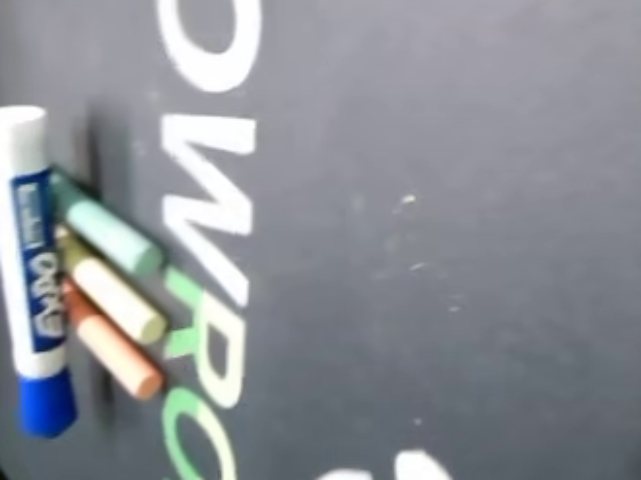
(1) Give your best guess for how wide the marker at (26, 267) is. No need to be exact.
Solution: 2 cm
